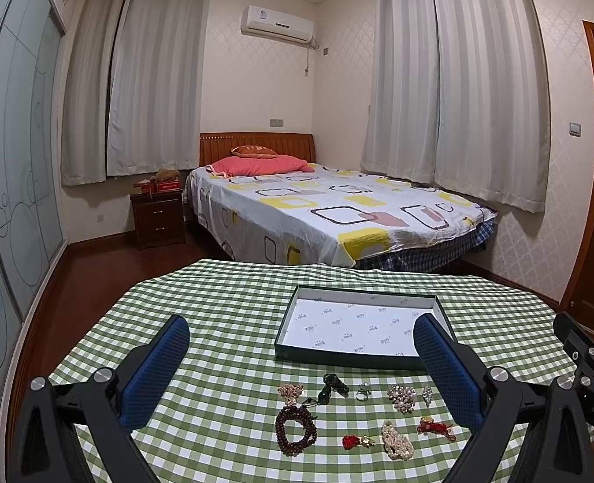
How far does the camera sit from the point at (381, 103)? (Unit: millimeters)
2067 mm
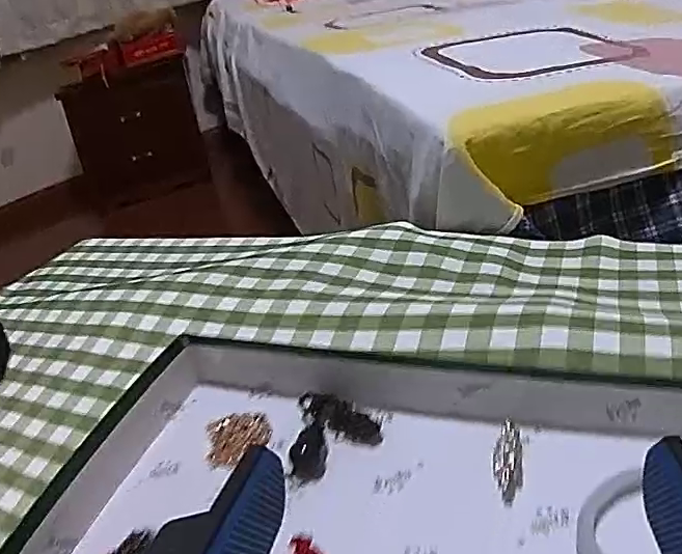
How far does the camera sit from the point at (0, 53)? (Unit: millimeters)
1983 mm
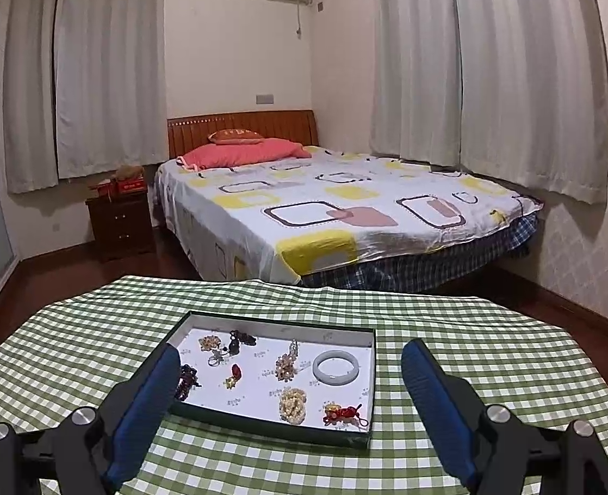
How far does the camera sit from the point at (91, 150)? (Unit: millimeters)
2026 mm
